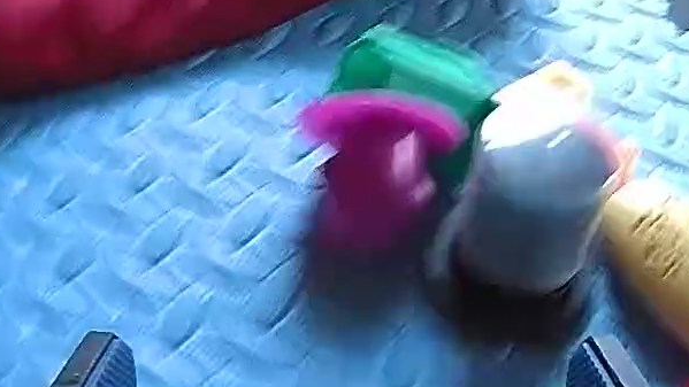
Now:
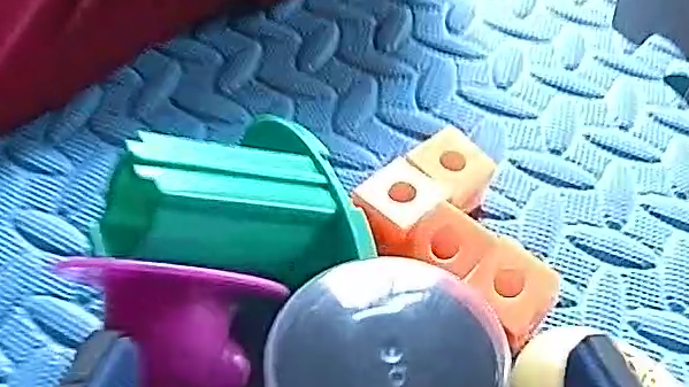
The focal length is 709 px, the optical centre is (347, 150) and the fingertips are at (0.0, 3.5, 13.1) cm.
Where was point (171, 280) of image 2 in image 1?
[395, 120]
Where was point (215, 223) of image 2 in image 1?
[422, 89]
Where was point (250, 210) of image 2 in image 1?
[442, 86]
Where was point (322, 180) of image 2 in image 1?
[483, 76]
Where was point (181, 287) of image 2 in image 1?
[399, 127]
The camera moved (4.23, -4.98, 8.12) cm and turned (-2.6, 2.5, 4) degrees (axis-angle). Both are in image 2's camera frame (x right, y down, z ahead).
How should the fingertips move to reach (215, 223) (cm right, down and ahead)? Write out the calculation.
In image 1: (422, 89)
Lens distortion: small
Without the rotation = (422, 89) rotated by (2.6, -2.5, -4) degrees = (386, 53)
Shift in x = 386 − 215 = 171 px
Pixels from centre = 386 − 347 = 39 px
Depth = (focal length × move right − pixels from centre × move ahead) / shift = (709 × 4.23 − 39 × 8.12) / 171 = (2999.07 − 316.68) / 171 = 2682.39 / 171 = 15.7 cm
Right of the camera = (x − centre x) × depth / focal length = (215 − 347) × 15.7 / 709 = -2.9 cm
Down from the camera = (y − centre y) × depth / focal length = (223 − 150) × 15.7 / 709 = 1.6 cm
Offset = (right, down, depth) − fingertips = (-2.9, 1.6, 15.7) − (0.0, 3.5, 13.1) = (-2.9, -1.9, 2.6) cm
If I closed now, would that point be between the fingertips? no
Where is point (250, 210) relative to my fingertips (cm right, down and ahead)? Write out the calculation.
In image 1: (442, 86)
Lens distortion: small
Without the rotation = (442, 86) rotated by (2.6, -2.5, -4) degrees = (405, 48)
Shift in y = 48 − 210 = -162 px
Pixels from centre = 48 − 150 = -102 px
Depth = (focal length × move down − pixels from centre × move ahead) / shift = (709 × (-4.98) − (-102) × 8.12) / (-162) = (-3530.82 − (-828.24)) / (-162) = -2702.58 / (-162) = 16.7 cm
Right of the camera = (x − centre x) × depth / focal length = (250 − 347) × 16.7 / 709 = -2.3 cm
Down from the camera = (y − centre y) × depth / focal length = (210 − 150) × 16.7 / 709 = 1.4 cm
Offset = (right, down, depth) − fingertips = (-2.3, 1.4, 16.7) − (0.0, 3.5, 13.1) = (-2.3, -2.1, 3.6) cm
If I closed now, would that point be between the fingertips? no
